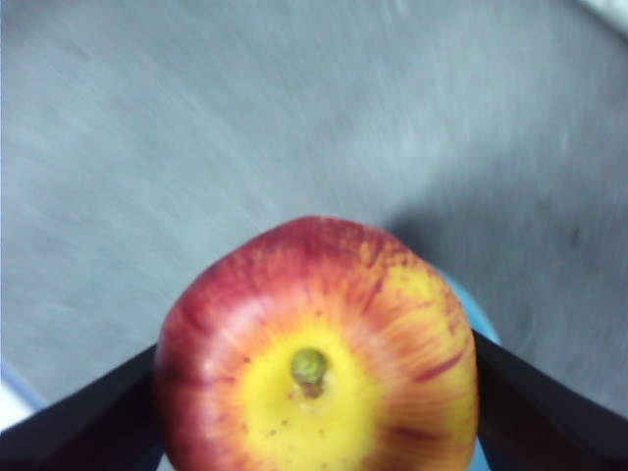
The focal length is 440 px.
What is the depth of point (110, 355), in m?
0.239
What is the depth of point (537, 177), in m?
0.249
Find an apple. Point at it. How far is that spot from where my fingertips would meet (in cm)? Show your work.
Where the fingertips would meet: pixel (325, 340), depth ≈ 12.3 cm
Apple: pixel (317, 350), depth ≈ 8.0 cm
Forward = object depth - fingertip depth = 8.0 - 12.3 = -4.3 cm
Right of the fingertips ≈ -0.2 cm
Down from the fingertips ≈ -0.9 cm
Total distance = √(forward² + right² + down²) = √((-4.3)² + (-0.2)² + (-0.9)²) = 4.4 cm
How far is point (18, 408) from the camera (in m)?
0.236
